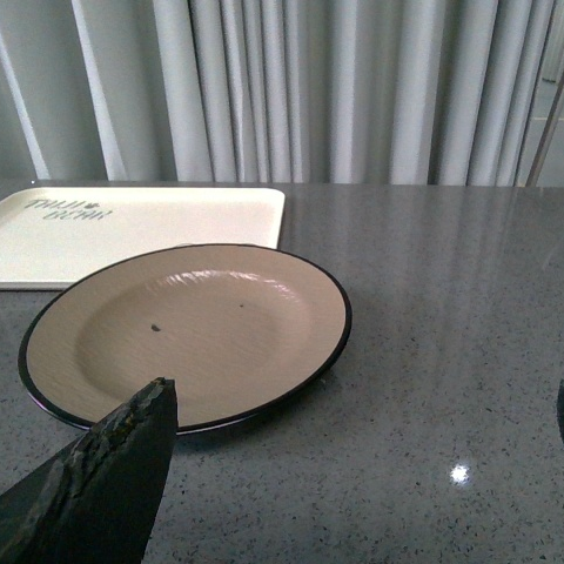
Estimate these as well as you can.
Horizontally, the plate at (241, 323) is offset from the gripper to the left.
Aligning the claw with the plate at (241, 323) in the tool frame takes 7.0 centimeters to the left and 14.0 centimeters down.
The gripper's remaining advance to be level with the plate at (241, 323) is 23.0 centimeters.
